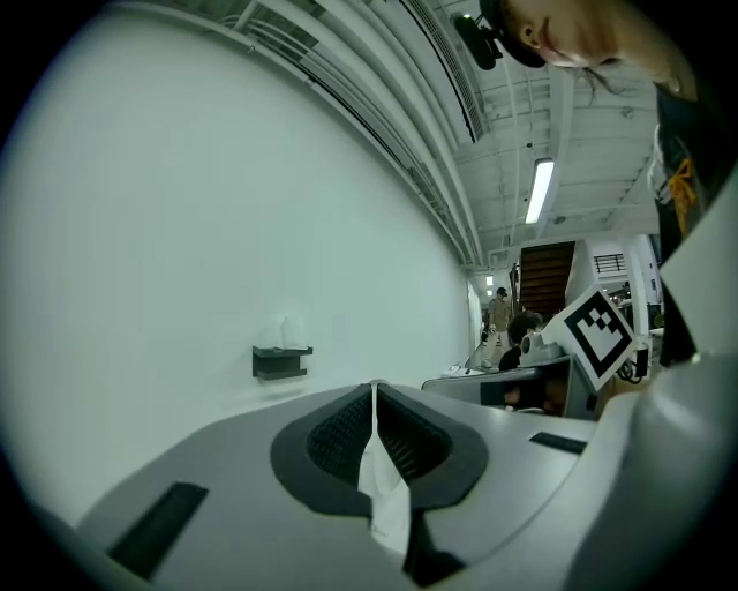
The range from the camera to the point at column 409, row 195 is 1759 millimetres.
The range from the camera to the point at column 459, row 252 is 3213 millimetres.
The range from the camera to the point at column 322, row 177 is 771 millimetres.
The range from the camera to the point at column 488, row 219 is 2670 millimetres.
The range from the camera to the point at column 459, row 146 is 1208 millimetres.
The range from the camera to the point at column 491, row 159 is 1499 millimetres.
